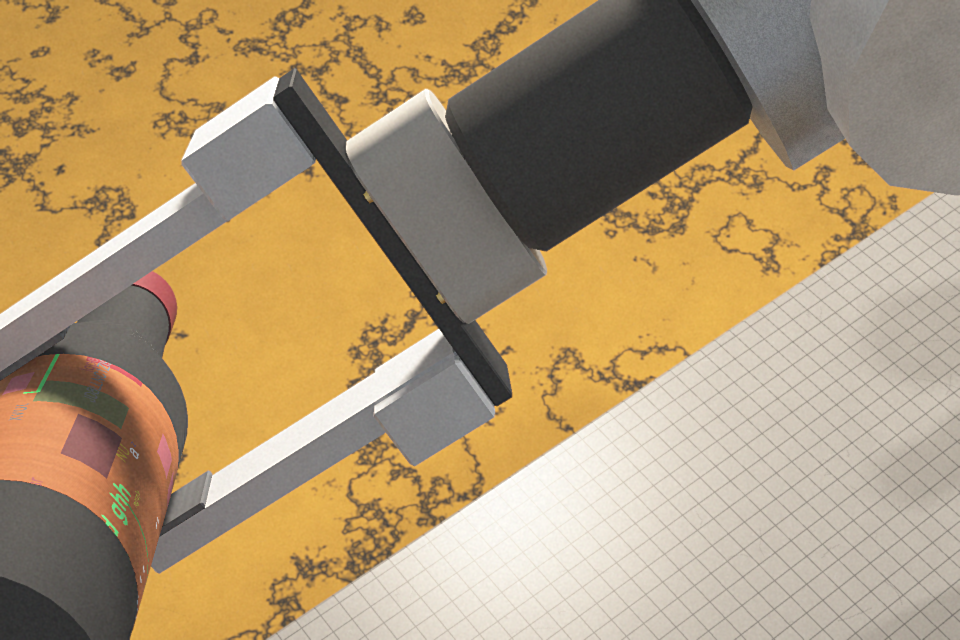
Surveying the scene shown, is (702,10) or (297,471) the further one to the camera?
(297,471)

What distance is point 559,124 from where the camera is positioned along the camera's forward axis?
38.1 cm

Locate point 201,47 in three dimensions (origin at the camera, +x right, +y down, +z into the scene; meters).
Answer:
(-0.372, -0.364, 2.038)

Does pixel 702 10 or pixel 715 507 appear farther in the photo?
pixel 715 507

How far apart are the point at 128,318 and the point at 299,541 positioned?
1.124m

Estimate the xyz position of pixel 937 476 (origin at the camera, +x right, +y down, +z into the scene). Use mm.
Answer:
(256, 88, 853)

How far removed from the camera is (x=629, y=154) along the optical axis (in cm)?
38.4

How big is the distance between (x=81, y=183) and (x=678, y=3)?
161.2cm

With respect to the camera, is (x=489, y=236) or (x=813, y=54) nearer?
(x=813, y=54)

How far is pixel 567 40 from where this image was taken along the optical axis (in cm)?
38.7

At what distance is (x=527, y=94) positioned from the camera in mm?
384

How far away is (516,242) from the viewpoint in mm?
402

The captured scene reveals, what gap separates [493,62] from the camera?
201.7cm

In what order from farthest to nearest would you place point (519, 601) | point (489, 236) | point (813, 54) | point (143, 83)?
point (143, 83) > point (519, 601) > point (489, 236) > point (813, 54)

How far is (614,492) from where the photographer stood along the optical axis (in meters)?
0.848

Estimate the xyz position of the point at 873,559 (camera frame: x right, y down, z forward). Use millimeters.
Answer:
(212, 129, 822)

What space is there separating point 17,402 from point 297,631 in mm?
434

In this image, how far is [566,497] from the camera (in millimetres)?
846

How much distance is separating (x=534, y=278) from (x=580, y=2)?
1735 millimetres

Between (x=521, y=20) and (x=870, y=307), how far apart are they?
1.222 m

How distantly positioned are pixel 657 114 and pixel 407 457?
0.383 feet

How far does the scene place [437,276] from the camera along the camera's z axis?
40.5 cm

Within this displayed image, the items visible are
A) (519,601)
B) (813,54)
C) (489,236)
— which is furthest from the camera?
(519,601)
